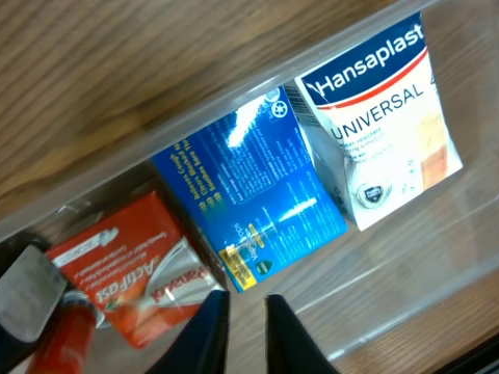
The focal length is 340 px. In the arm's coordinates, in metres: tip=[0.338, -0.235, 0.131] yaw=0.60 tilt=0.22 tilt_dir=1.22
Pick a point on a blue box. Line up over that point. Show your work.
Blue box: pixel (238, 172)
Spot straight below the gripper: (211, 190)
Gap right in the picture ≈ 0.015 m
Gap up in the picture ≈ 0.009 m
Picture right, in the arm's axes = (cos(yaw), sin(yaw)) = (cos(0.60), sin(0.60)) = (0.825, 0.565)
Picture up, in the arm's axes = (-sin(yaw), cos(yaw)) = (-0.565, 0.825)
Move = gap right × picture right + gap up × picture up = 0.015 × (0.825, 0.565) + 0.009 × (-0.565, 0.825) = (0.007, 0.016) m
Goal = tip + move = (0.338, -0.235) + (0.007, 0.016) = (0.345, -0.219) m
Length of the move = √(0.007² + 0.016²) = 0.017 m
Already lined up (within 0.02 m)? 0.017 < 0.02, so yes
